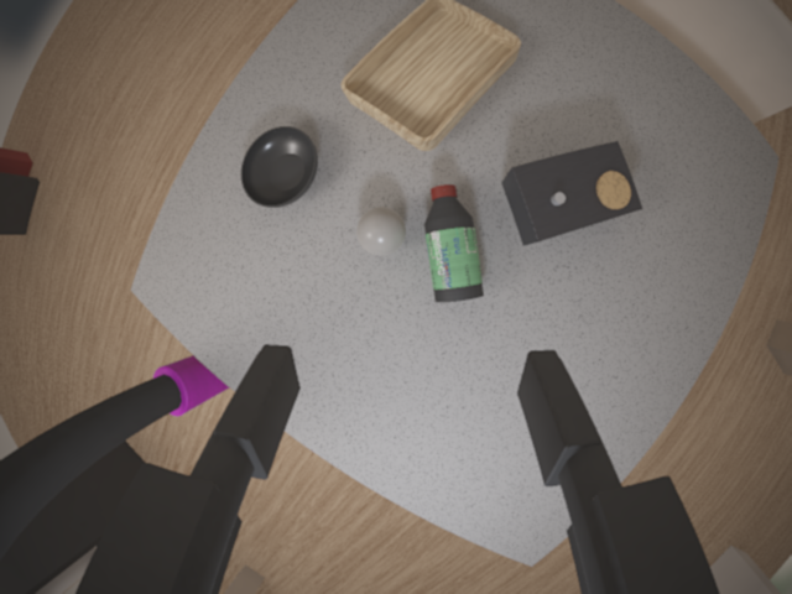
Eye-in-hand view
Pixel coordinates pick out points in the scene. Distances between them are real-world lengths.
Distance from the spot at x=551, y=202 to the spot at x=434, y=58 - 26 centimetres
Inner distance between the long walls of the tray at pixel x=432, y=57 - 14 centimetres
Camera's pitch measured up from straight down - 9 degrees
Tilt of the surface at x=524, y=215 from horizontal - 89 degrees
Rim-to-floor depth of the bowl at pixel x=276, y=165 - 3 centimetres
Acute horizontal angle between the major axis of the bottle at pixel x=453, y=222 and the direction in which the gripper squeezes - 81 degrees
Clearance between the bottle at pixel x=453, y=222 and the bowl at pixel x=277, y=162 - 14 centimetres
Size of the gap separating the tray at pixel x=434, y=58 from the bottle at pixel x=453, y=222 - 6 centimetres
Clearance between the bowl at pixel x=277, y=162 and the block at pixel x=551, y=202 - 23 centimetres
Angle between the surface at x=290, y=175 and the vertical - 90 degrees
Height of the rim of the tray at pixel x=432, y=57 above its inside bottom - 3 centimetres
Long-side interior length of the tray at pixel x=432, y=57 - 20 centimetres
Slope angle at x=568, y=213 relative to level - 0 degrees
